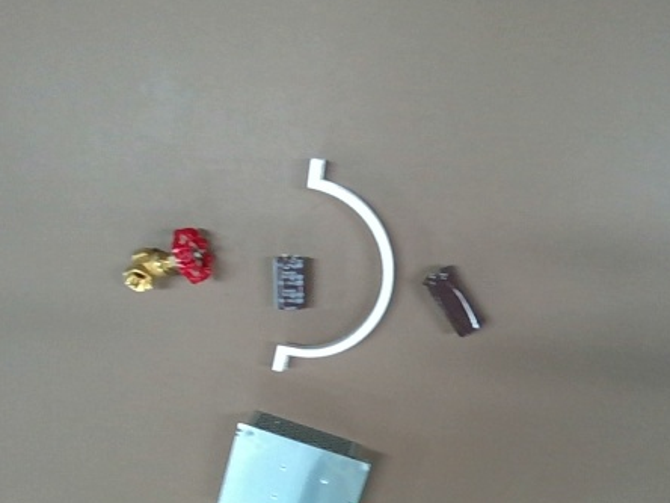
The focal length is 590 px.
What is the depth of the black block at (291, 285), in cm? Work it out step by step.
Real span ≈ 4.8 cm
Edges: (291, 256), (291, 308)
Span in pixels = 308 - 256 = 52 px
Depth = focal length · real span / span in pixels = 590 · 4.8 / 52 = 54.5 cm
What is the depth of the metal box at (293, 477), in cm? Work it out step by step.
Real span ≈ 13.5 cm
Edges: (228, 457), (362, 500)
Span in pixels = √((362 - 228)² + (500 - 457)²) = 141 px
Depth = focal length · real span / span in pixels = 590 · 13.5 / 141 = 56.5 cm
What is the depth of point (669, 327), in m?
0.549
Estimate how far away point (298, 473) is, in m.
0.563
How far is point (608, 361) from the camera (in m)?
0.560
